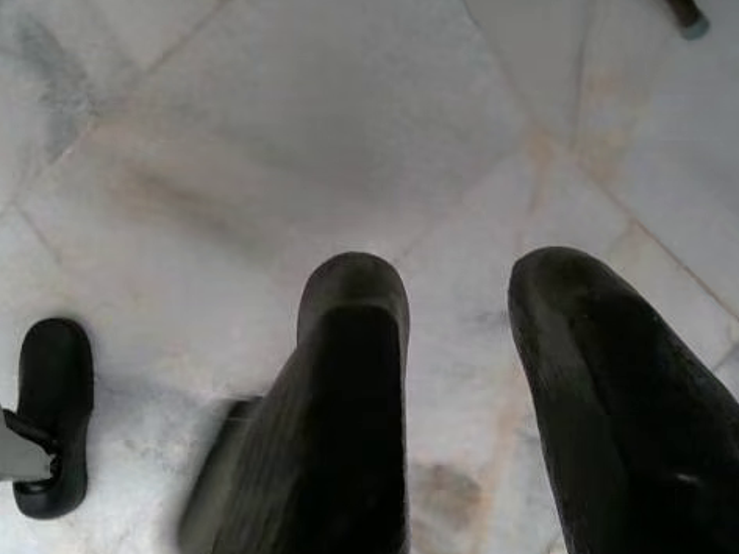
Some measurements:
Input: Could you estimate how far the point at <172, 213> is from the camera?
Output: Approximately 64 cm.
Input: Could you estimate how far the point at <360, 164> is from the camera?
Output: Approximately 65 cm.
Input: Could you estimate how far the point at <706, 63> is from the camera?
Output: Approximately 68 cm.
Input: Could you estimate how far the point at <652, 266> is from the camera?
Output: Approximately 67 cm.
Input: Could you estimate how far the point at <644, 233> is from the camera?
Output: Approximately 67 cm.
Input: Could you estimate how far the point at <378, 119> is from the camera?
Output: Approximately 65 cm.
